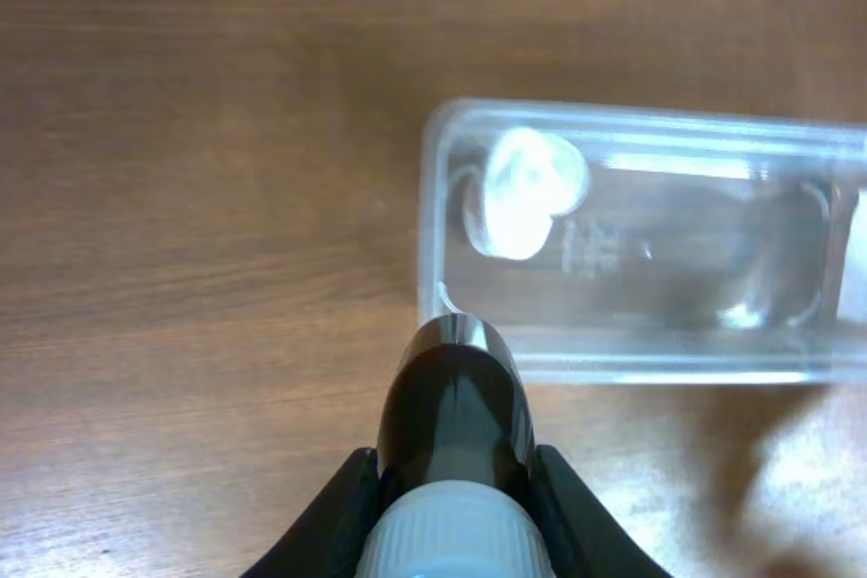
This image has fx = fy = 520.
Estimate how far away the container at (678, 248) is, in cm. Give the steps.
Physical size ≈ 18.9 cm
Opposite edges: (693, 382), (702, 116)
Size in pixels = √((702 − 693)² + (382 − 116)²) = 266 px
Depth = focal length × physical size ÷ size in pixels = 520 × 18.9 ÷ 266 = 36.9 cm
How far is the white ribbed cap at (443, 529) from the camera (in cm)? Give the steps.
Physical size ≈ 2.3 cm
Opposite edges: (374, 529), (537, 529)
Size in pixels = 537 − 374 = 163 px
Depth = focal length × physical size ÷ size in pixels = 520 × 2.3 ÷ 163 = 7.3 cm
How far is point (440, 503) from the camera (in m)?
0.073
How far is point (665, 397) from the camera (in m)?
0.379
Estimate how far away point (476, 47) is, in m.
0.334
